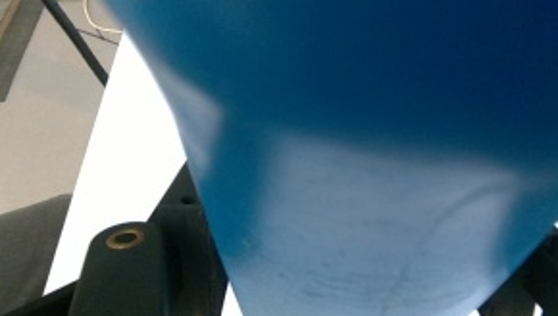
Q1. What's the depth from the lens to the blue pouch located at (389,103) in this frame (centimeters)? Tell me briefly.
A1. 4 cm from the camera.

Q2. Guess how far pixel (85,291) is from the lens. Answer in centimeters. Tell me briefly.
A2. That's 6 cm.

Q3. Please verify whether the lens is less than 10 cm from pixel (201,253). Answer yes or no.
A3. yes

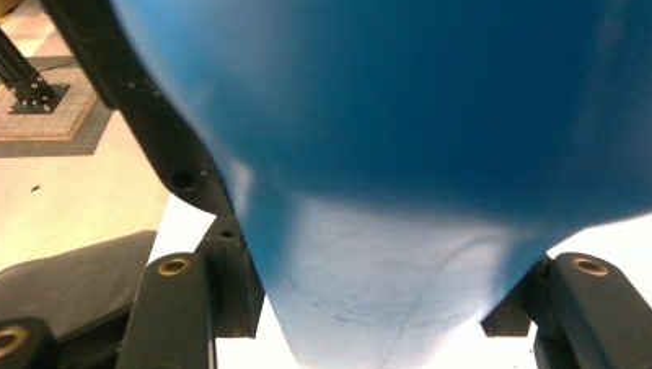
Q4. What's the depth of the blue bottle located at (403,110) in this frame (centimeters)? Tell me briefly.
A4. 4 cm from the camera.

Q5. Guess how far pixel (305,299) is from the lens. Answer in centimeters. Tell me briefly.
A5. That's 7 cm.

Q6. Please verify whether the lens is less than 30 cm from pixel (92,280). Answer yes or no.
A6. no

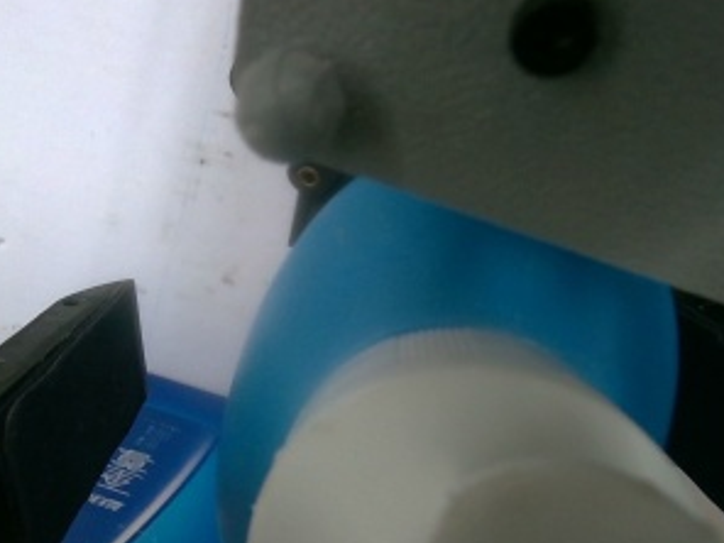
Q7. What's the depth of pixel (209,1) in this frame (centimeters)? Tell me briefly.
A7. 31 cm from the camera.

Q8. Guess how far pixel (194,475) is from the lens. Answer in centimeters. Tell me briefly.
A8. That's 26 cm.

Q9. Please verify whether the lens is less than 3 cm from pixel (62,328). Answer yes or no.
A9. no

